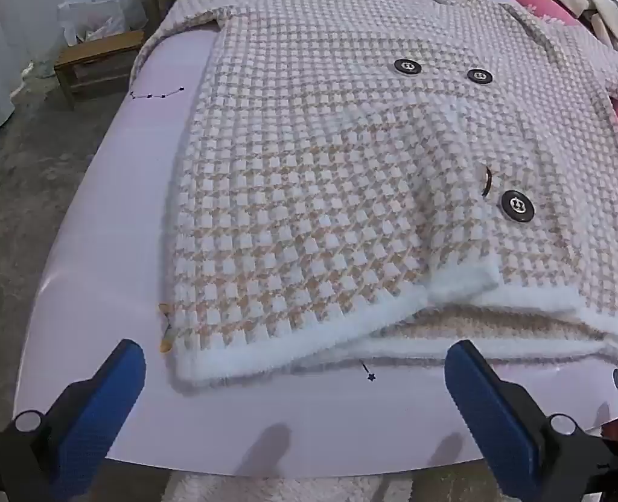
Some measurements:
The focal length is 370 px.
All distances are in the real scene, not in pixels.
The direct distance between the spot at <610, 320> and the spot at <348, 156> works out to 0.220 metres.
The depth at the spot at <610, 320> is 0.186 metres.
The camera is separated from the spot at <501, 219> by 0.228 metres.
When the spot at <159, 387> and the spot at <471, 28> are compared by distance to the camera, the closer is the spot at <159, 387>.
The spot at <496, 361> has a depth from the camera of 0.191 metres.
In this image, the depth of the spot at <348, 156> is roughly 0.254 metres.
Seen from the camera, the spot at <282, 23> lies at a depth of 0.357 metres.
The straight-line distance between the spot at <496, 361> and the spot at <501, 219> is 0.095 metres.
